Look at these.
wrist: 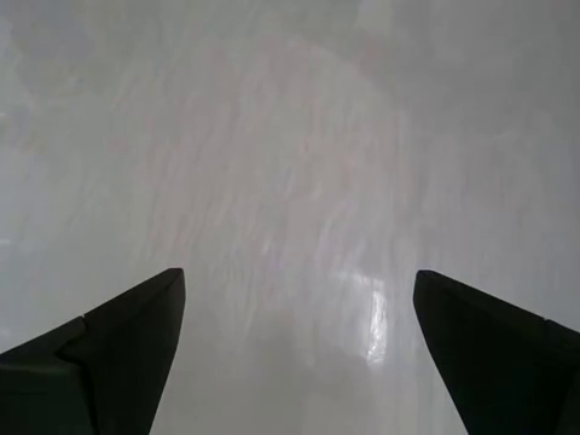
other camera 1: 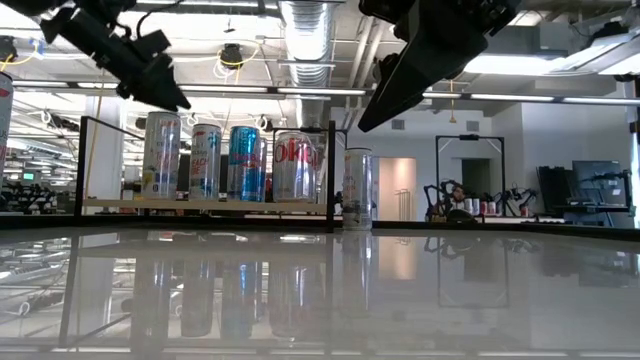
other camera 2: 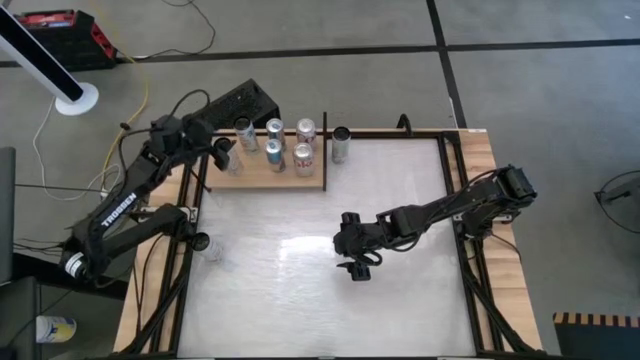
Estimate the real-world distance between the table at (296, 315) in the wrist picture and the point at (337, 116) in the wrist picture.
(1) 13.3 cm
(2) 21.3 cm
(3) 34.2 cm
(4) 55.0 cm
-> 1
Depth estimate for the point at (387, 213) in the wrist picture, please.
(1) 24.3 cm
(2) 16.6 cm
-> 1
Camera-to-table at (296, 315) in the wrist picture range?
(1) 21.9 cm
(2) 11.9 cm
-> 1
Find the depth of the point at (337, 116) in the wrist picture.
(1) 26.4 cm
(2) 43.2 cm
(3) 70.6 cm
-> 1
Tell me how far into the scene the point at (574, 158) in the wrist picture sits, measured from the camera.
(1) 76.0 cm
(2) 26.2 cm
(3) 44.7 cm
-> 2
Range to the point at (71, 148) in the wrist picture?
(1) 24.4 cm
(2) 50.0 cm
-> 1
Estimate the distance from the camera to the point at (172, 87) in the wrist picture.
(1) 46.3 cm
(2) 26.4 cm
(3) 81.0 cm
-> 2
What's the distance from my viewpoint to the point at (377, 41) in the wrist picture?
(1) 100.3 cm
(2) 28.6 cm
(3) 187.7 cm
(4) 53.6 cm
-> 2
